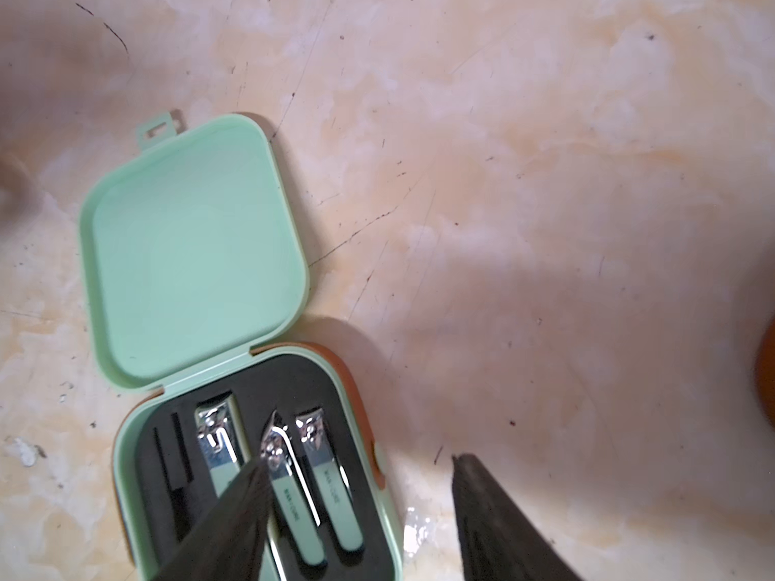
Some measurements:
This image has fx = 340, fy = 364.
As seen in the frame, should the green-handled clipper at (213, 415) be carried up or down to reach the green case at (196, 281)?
up
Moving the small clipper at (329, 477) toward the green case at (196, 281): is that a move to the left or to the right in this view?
left
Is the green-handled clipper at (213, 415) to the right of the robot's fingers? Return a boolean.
false
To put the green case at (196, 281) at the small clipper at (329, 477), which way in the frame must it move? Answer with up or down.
down
